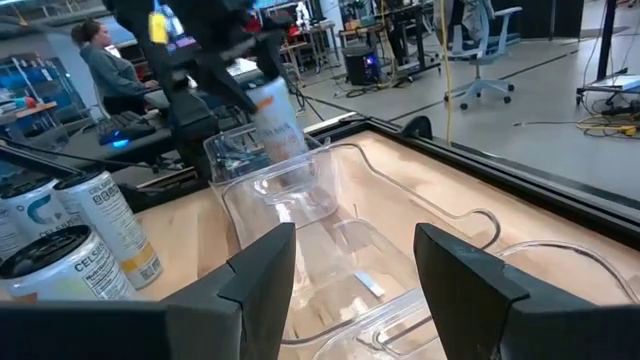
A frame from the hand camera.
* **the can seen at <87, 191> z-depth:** 14.0 in.
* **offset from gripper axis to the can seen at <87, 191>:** Left by 10.8 in / down by 3.1 in.
